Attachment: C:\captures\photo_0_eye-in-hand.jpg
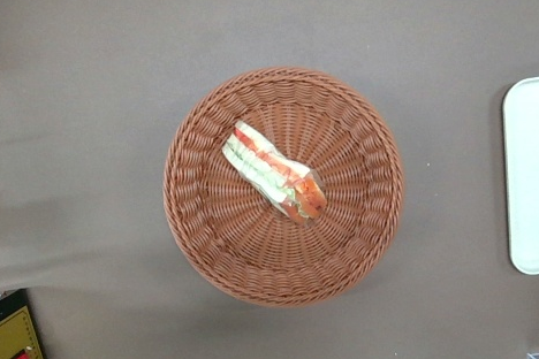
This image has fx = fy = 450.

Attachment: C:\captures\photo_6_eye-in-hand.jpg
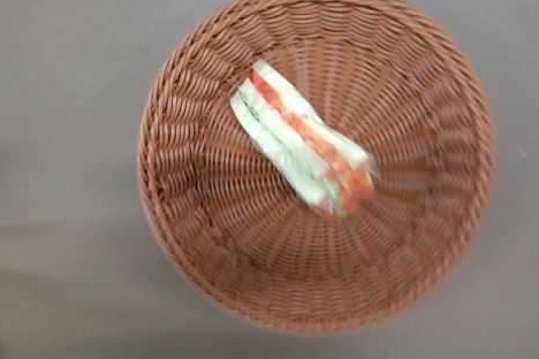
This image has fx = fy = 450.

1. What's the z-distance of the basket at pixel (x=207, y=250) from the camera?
41.3 cm.
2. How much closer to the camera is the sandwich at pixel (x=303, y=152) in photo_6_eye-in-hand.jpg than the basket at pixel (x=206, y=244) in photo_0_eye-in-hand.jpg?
24.3 cm.
